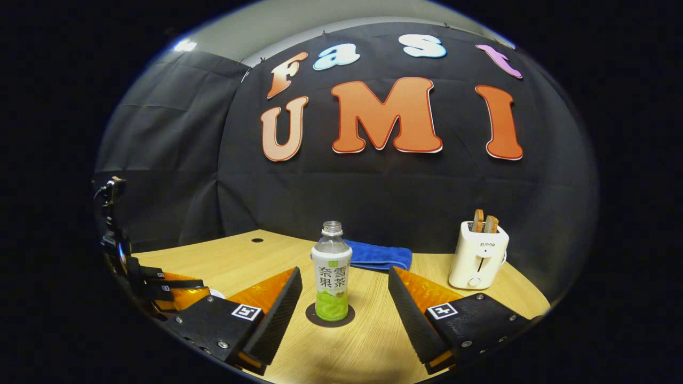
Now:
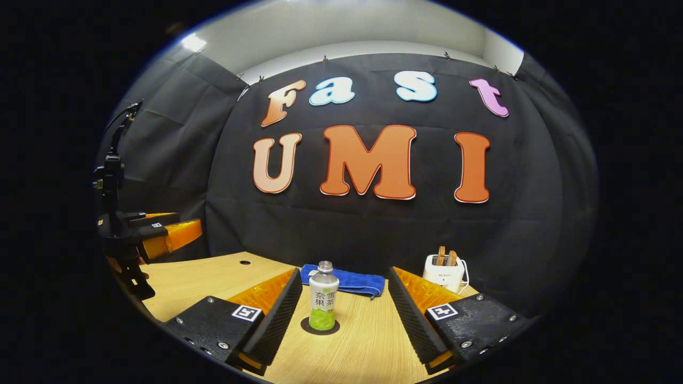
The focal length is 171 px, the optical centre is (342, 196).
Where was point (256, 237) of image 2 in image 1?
[269, 211]
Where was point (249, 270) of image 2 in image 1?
[259, 248]
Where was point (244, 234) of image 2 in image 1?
[257, 210]
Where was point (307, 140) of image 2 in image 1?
[314, 102]
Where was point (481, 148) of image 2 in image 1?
[505, 102]
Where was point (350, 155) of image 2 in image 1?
[363, 109]
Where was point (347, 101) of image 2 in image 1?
[352, 62]
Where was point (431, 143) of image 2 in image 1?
[452, 94]
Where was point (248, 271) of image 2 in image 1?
[258, 249]
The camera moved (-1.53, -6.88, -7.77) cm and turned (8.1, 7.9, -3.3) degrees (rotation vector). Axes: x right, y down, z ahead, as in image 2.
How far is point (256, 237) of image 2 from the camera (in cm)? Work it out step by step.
Match in image 1: (269, 211)
Lens distortion: too large to triangulate
Estimated depth ≈ 69.7 cm
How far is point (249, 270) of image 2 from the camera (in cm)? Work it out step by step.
Match in image 1: (259, 248)
Lens distortion: too large to triangulate
Estimated depth ≈ 53.0 cm
